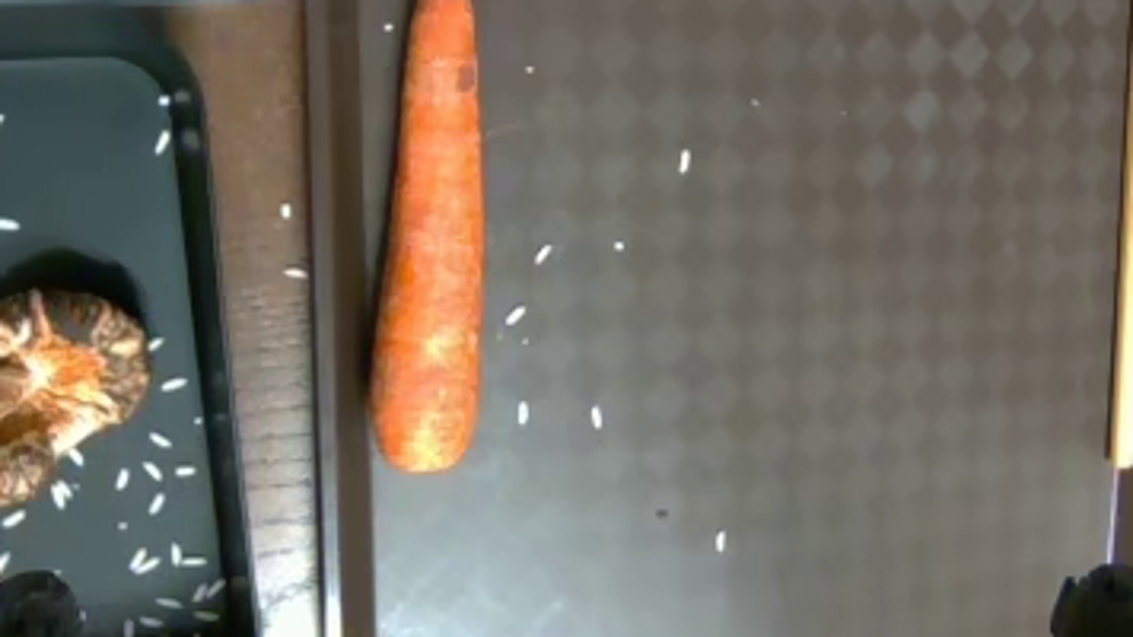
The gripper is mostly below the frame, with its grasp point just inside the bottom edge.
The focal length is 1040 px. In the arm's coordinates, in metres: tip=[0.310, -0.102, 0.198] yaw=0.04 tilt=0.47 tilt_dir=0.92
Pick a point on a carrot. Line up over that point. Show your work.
Carrot: pixel (428, 323)
Going straight down, the gripper lands at: (348, 311)
Offset right in the image ≈ 0.019 m
Offset up in the image ≈ -0.001 m
Image right, in the arm's axes = (cos(yaw), sin(yaw)) = (cos(0.04), sin(0.04)) = (0.999, 0.040)
Image up, in the arm's axes = (-sin(yaw), cos(yaw)) = (-0.040, 0.999)
Move = offset right × image right + offset up × image up = 0.019 × (0.999, 0.040) + (-0.001) × (-0.040, 0.999) = (0.019, 0.000) m
New position = tip + move = (0.310, -0.102) + (0.019, 0.000) = (0.329, -0.102) m
Distance to move = √(0.019² + 0.000²) = 0.019 m
Lined up to begin with (within 0.02 m)? 0.019 < 0.02, so yes
